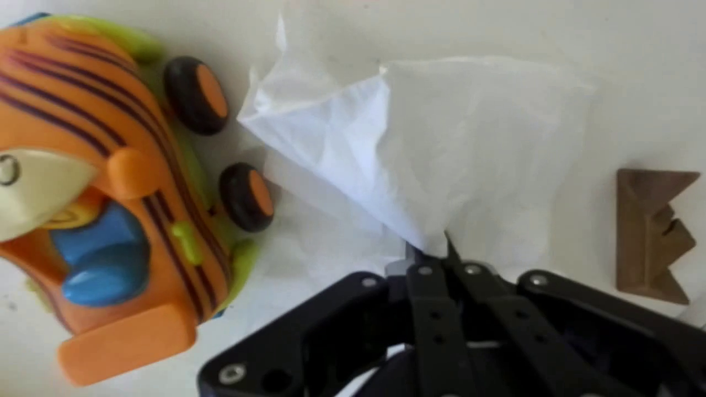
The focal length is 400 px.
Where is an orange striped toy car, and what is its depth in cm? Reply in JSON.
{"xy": [138, 182], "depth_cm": 12.5}
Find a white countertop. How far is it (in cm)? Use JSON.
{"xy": [646, 49], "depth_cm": 16.0}
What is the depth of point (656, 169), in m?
0.18
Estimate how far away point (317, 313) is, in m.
0.10
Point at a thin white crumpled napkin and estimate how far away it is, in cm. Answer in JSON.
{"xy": [485, 137], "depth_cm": 15.7}
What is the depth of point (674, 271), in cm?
19.2
